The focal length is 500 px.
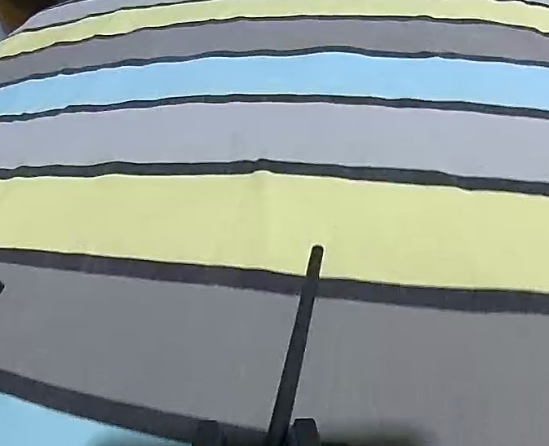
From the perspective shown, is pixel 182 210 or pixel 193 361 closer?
pixel 193 361

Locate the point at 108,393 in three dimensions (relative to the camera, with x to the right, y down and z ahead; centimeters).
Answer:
(-4.8, 4.9, 13.4)

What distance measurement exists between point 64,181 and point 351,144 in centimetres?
12.4

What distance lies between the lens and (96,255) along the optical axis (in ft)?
0.572

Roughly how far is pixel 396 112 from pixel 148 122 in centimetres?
11.3

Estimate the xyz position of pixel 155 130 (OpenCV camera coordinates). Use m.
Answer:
(-0.054, -0.043, 0.225)

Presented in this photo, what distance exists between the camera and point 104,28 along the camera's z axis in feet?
1.137

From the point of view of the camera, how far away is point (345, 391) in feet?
0.408

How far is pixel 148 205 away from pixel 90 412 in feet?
0.278

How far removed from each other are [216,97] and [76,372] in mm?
147

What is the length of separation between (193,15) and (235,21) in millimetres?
41

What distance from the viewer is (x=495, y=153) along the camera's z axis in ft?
0.596

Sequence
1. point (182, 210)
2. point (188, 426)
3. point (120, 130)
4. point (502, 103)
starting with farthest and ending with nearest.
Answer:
point (120, 130)
point (502, 103)
point (182, 210)
point (188, 426)

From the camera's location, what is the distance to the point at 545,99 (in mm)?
206

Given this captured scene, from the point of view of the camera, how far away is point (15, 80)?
31.2cm

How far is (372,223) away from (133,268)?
82mm

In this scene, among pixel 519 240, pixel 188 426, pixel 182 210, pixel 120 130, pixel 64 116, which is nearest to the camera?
pixel 188 426

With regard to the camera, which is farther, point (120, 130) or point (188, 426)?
point (120, 130)

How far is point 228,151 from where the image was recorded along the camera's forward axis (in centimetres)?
20.4

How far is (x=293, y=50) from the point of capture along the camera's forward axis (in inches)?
10.28

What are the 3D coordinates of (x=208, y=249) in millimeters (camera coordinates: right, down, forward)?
(-22, 9, 167)

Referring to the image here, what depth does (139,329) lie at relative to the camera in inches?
5.85

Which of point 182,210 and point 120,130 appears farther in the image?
point 120,130
